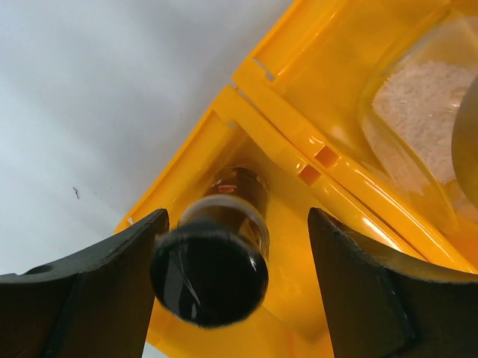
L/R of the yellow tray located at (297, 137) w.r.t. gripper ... Right
